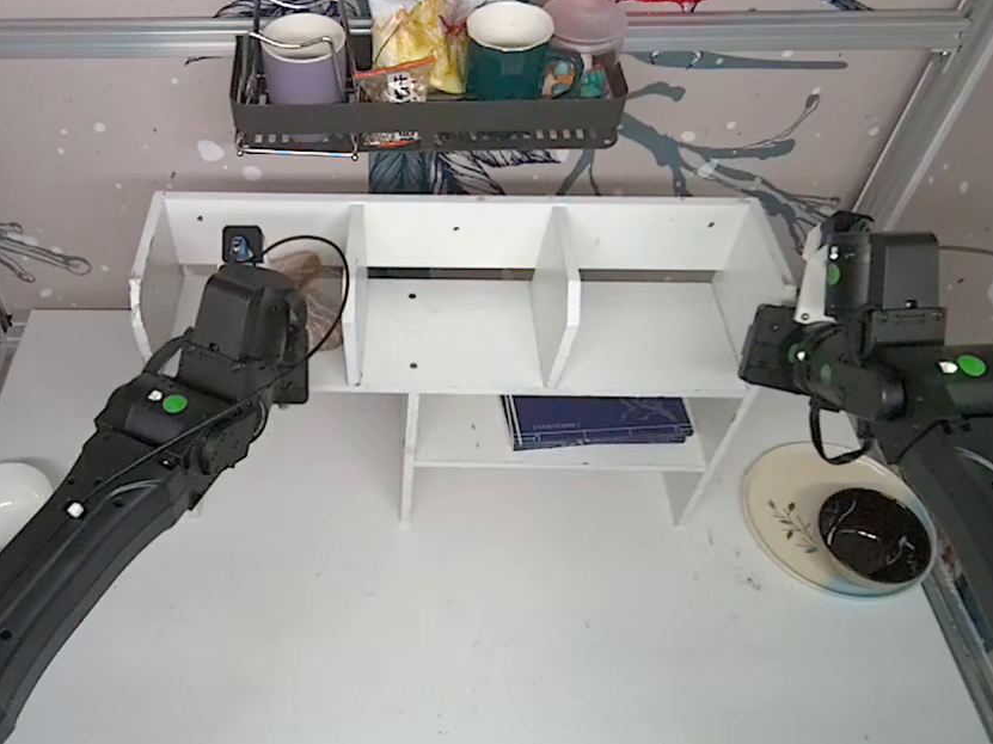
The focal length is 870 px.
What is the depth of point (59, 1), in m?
0.92
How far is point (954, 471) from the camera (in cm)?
49.7
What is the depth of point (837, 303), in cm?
60.6
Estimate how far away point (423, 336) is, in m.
0.87
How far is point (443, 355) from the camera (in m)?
0.85
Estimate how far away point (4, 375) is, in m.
1.18
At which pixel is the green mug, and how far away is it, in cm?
(508, 49), 80.8 cm
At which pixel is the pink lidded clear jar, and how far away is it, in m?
(592, 24), 0.863 m
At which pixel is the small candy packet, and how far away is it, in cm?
(408, 86), 85.9 cm
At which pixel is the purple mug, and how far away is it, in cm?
(301, 53), 81.6 cm
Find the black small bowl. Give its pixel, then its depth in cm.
(860, 532), 96.2 cm
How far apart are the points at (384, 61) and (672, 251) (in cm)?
34.6
